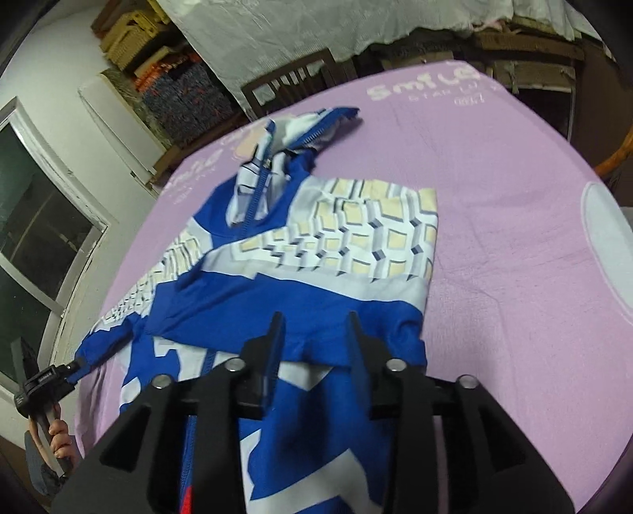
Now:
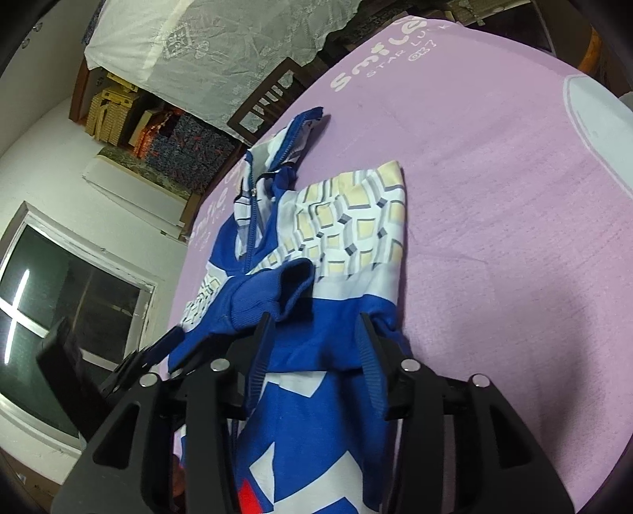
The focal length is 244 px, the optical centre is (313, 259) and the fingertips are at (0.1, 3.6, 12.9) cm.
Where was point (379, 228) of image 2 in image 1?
[414, 245]
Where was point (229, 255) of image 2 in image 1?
[218, 218]
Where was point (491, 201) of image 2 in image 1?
[510, 254]
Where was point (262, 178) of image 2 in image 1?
[283, 153]
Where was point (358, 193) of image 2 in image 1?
[394, 205]
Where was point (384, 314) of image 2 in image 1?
[415, 324]
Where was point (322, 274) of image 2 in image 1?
[343, 269]
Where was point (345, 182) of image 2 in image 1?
[379, 190]
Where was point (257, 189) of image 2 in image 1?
[274, 162]
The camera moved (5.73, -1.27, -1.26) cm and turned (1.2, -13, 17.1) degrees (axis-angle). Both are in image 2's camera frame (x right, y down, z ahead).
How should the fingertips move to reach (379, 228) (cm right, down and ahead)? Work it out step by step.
Match in image 1: (414, 245)
Lens distortion: small
Corrected for the turn = (414, 245) rotated by (-1.2, 13, -17.1) degrees = (476, 207)
Parallax in x = 476 - 379 = 97 px
Pixels from centre = 476 - 313 = 163 px
Depth = (focal length * move right - pixels from centre * move ahead) / parallax = (244 * 5.73 - 163 * (-1.26)) / 97 = (1398.12 - (-205.38)) / 97 = 1603.5 / 97 = 16.5 cm
Right of the camera: about 4.6 cm
Down from the camera: about -2.2 cm
Offset = (right, down, depth) - fingertips = (4.6, -2.2, 16.5) - (0.1, 3.6, 12.9) = (4.5, -5.8, 3.6) cm
Between the fingers? no
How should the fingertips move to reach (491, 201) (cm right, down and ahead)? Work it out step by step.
Match in image 1: (510, 254)
Lens distortion: too large to triangulate
Depth: about 11.3 cm
Right of the camera: about 10.6 cm
Down from the camera: about -3.5 cm
Offset = (right, down, depth) - fingertips = (10.6, -3.5, 11.3) - (0.1, 3.6, 12.9) = (10.5, -7.1, -1.6) cm
Between the fingers? no
